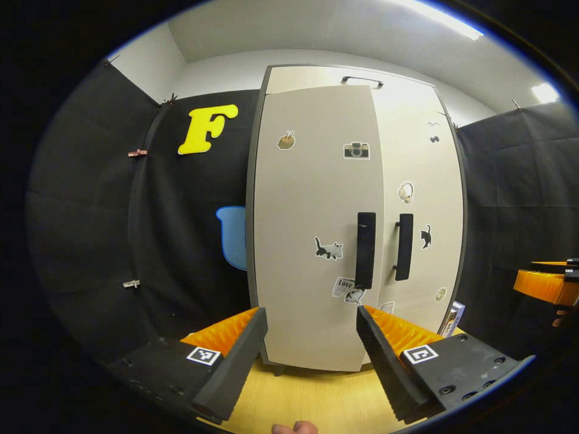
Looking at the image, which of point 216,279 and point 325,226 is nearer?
point 325,226

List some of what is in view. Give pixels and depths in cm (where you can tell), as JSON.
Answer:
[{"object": "pale shoe cabinet", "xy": [317, 78], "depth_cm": 39.2}, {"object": "black vertical handle", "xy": [366, 250]}]

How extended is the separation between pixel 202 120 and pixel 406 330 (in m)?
1.119

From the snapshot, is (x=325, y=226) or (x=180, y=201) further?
(x=180, y=201)

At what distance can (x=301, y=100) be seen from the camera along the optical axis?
34.6cm

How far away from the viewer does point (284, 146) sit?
354mm

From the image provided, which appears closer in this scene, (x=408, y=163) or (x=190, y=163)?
(x=408, y=163)

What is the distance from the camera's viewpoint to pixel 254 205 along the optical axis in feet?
1.217

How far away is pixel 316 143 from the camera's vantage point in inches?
13.01

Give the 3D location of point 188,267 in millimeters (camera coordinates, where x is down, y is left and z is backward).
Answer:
(258, 471, -776)

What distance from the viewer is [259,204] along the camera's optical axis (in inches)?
14.47

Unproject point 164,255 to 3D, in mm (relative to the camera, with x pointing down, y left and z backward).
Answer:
(198, 592, -756)

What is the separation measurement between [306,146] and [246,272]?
67.0cm

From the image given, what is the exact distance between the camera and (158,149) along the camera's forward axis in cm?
77.8

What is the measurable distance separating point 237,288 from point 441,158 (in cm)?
91.7

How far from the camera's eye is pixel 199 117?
819 mm

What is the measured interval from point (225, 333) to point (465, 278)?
1.067 meters

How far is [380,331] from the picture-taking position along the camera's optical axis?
0.295 ft
